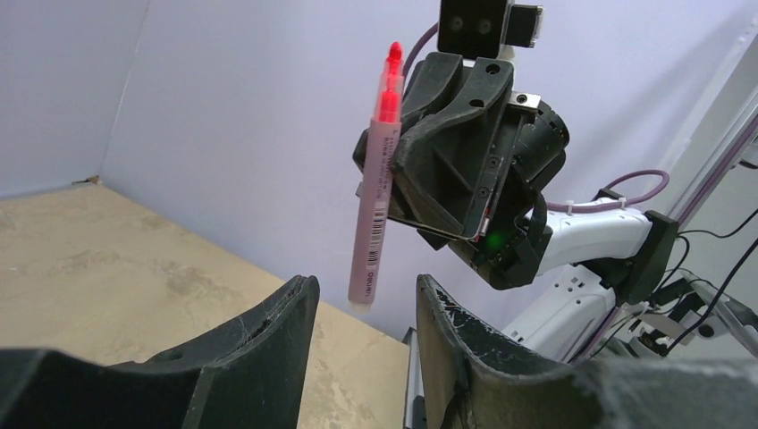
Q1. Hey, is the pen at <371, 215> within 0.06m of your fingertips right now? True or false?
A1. True.

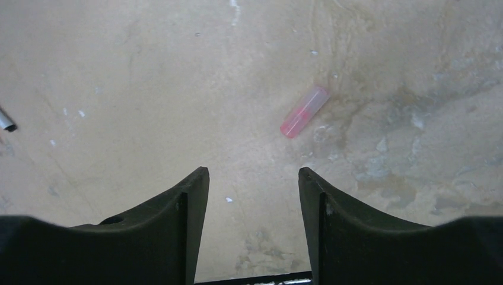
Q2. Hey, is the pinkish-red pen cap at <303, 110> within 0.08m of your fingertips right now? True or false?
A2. True.

